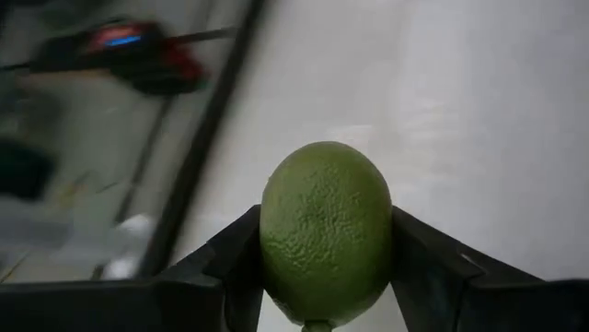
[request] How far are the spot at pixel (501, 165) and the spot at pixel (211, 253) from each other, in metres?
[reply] About 0.161 m apart.
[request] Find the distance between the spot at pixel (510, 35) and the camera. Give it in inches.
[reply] I'd estimate 7.3 in.
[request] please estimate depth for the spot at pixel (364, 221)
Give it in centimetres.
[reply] Depth: 8.1 cm.
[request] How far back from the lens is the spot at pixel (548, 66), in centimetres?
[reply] Depth: 16.9 cm.
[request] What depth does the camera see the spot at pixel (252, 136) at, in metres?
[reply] I'd estimate 0.237 m.
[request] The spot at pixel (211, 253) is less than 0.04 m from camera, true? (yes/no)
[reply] No
